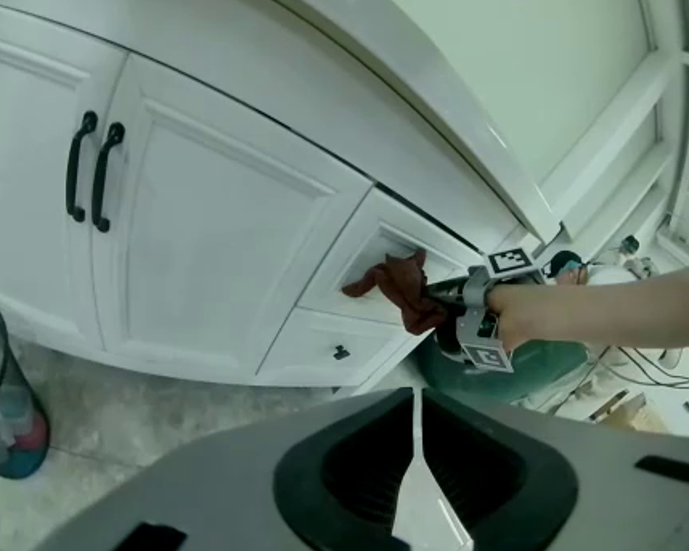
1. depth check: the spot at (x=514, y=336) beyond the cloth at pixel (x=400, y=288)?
Nope.
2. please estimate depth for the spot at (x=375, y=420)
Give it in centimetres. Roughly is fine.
~8 cm.
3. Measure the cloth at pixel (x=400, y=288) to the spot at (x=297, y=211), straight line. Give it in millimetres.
~178 mm.
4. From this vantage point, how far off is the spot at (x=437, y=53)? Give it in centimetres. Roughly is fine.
~16 cm.
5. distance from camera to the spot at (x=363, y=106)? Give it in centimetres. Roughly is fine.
~22 cm.
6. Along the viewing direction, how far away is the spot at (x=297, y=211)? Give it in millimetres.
~285 mm.
